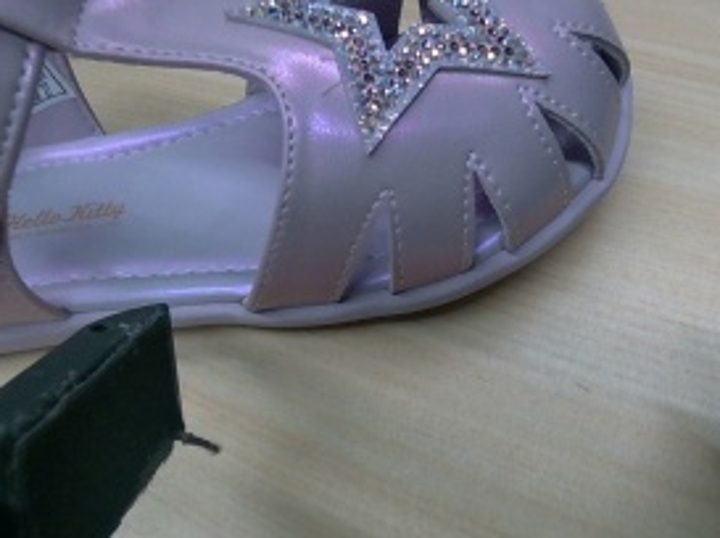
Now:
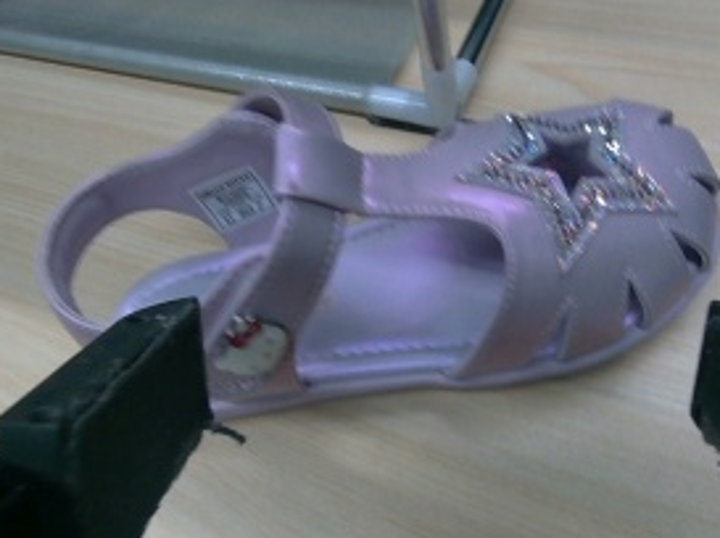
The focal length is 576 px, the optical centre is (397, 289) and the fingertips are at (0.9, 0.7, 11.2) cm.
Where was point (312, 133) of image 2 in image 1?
out of view
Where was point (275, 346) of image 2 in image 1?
out of view
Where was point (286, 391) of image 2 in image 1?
[30, 319]
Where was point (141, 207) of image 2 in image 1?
out of view
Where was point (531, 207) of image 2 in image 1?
[329, 57]
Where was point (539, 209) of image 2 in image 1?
[340, 61]
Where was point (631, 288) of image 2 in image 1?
[478, 185]
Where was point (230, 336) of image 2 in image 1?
out of view
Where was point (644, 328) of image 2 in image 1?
[511, 251]
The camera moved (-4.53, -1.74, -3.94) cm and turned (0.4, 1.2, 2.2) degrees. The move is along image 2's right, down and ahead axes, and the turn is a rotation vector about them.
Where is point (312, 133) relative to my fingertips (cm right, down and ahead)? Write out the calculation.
Match in image 1: out of view, so can't triangulate
Depth ≈ 12.6 cm
Right of the camera = (x − centre x) × depth ÷ focal length = (312 − 397) × 12.6 ÷ 576 = -1.9 cm
Down from the camera = (y − centre y) × depth ÷ focal length = (133 − 289) × 12.6 ÷ 576 = -3.4 cm
From the fingertips = (right, down, depth) − fingertips = (-1.9, -3.4, 12.6) − (0.9, 0.7, 11.2) = (-2.8, -4.1, 1.4) cm
Between the fingers? no
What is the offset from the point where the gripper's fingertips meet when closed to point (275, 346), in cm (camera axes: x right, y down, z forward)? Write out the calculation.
Match in image 1: out of view, so can't triangulate
Depth ≈ 12.6 cm
Right of the camera = (x − centre x) × depth ÷ focal length = (275 − 397) × 12.6 ÷ 576 = -2.7 cm
Down from the camera = (y − centre y) × depth ÷ focal length = (346 − 289) × 12.6 ÷ 576 = 1.2 cm
From the fingertips = (right, down, depth) − fingertips = (-2.7, 1.2, 12.6) − (0.9, 0.7, 11.2) = (-3.6, 0.5, 1.4) cm
Between the fingers? maybe
